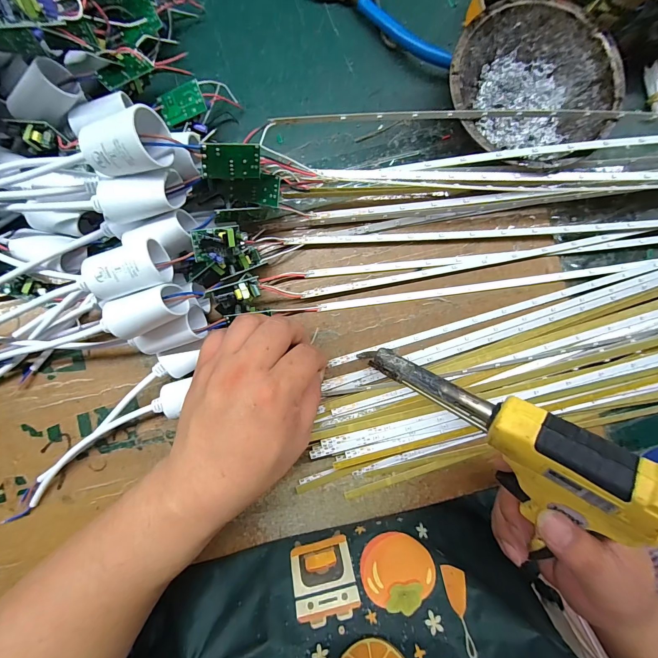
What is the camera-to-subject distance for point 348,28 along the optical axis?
28.5cm

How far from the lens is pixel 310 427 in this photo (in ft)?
0.760

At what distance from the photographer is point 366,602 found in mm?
225

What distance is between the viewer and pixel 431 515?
27.3cm

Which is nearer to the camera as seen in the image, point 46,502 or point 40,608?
point 40,608

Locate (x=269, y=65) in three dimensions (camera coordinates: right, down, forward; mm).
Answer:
(-51, -224, 283)

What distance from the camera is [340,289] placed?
269 mm

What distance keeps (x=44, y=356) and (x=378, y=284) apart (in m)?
0.280

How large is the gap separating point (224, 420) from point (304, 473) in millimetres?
112

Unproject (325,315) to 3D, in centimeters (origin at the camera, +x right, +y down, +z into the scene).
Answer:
(-0.3, -1.1, 27.5)

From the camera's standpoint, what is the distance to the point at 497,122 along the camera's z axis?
27.7 cm

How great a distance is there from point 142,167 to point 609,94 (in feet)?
1.093

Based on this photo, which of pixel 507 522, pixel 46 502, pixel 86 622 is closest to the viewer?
pixel 86 622

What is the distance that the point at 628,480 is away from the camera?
165 millimetres

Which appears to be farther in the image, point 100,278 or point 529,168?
point 529,168

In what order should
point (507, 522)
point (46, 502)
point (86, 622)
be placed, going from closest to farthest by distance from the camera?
point (86, 622)
point (507, 522)
point (46, 502)

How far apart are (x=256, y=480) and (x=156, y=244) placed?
0.158 m

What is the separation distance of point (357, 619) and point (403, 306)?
0.221 m

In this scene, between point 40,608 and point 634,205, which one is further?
point 634,205

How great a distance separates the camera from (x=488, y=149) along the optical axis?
0.241 m

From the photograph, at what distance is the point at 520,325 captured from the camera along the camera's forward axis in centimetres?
27.3

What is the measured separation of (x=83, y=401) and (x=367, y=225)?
10.75 inches

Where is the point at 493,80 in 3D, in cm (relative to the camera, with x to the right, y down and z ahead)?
(13.5, -20.4, 27.5)
